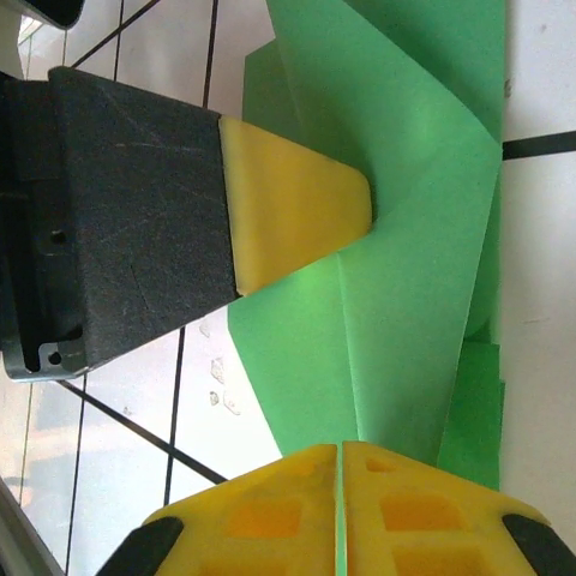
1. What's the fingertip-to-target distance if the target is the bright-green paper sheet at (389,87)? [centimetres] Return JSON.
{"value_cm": 9}
